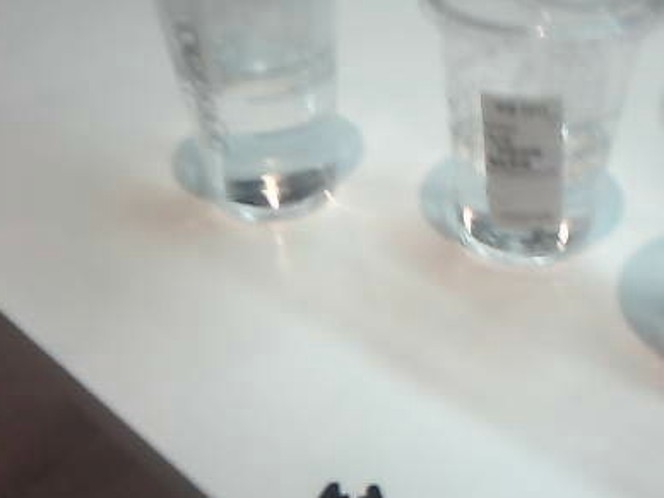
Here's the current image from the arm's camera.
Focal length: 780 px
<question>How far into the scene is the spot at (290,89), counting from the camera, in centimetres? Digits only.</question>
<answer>35.8</answer>
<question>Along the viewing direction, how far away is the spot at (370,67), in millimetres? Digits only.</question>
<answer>515</answer>
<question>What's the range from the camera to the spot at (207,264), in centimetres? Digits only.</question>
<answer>36.9</answer>
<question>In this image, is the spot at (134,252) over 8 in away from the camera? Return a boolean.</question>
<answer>True</answer>
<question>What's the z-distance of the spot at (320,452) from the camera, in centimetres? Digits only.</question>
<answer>28.0</answer>
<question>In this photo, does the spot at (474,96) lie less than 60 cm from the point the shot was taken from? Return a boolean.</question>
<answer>True</answer>
